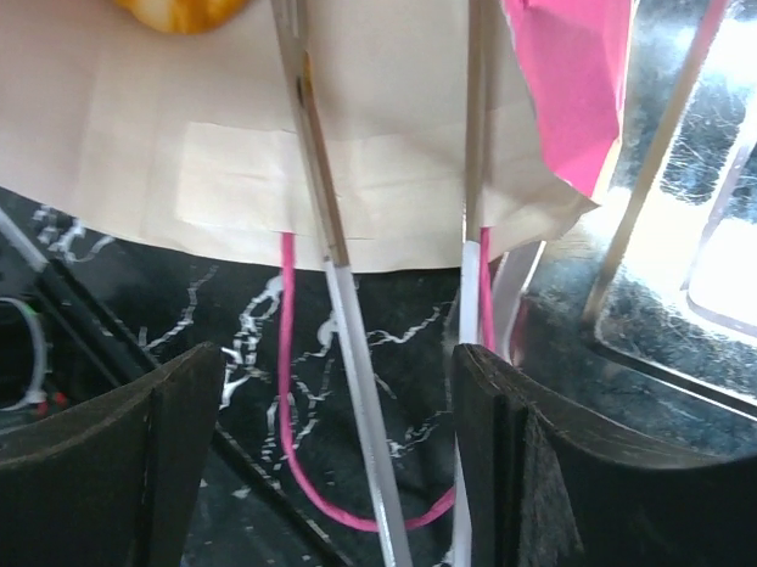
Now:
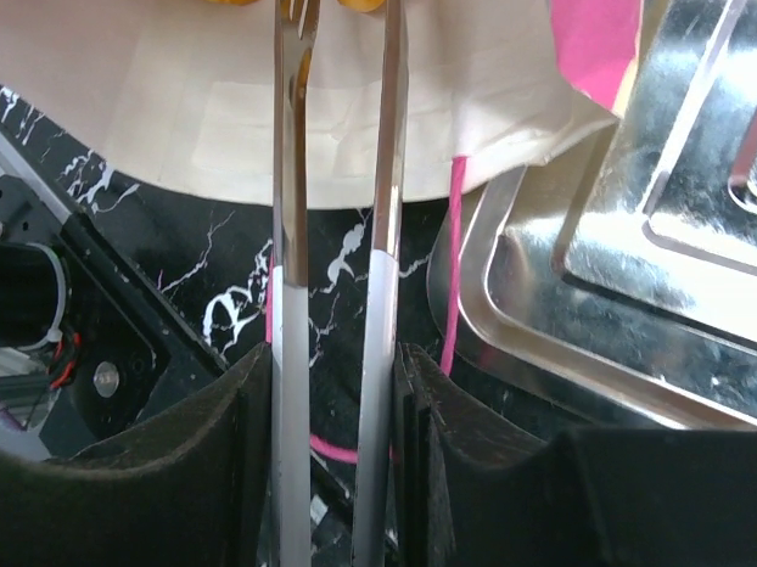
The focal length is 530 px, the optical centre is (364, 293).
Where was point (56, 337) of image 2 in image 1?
[38, 398]
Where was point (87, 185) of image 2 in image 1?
[61, 232]
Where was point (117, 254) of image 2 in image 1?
[98, 306]
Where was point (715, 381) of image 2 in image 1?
out of view
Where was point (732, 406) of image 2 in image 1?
out of view
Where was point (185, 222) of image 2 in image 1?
[169, 273]
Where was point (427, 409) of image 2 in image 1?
on the gripper
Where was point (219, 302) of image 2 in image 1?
hidden
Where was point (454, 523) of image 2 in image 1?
on the gripper
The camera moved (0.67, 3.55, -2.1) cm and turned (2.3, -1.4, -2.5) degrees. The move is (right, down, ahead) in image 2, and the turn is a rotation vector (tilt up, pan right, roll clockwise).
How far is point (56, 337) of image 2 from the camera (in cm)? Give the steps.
Same point in image 1: (38, 398)
Lens distortion: small
Without the rotation = (38, 398) rotated by (-2.3, 1.4, 2.5) degrees = (48, 405)
Shift in y = 405 − 337 = 68 px
Pixels from centre = 405 − 293 = 112 px
Depth = (focal length × move down − pixels from centre × move ahead) / shift = (530 × 3.55 − 112 × (-2.1)) / 68 = (1881.5 − (-235.2)) / 68 = 2116.7 / 68 = 31.1 cm
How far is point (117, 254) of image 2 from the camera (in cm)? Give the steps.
Same point in image 1: (98, 306)
Lens distortion: small
Without the rotation = (98, 306) rotated by (-2.3, 1.4, 2.5) degrees = (113, 316)
Shift in y = 316 − 254 = 62 px
Pixels from centre = 316 − 293 = 23 px
Depth = (focal length × move down − pixels from centre × move ahead) / shift = (530 × 3.55 − 23 × (-2.1)) / 62 = (1881.5 − (-48.3)) / 62 = 1929.8 / 62 = 31.1 cm
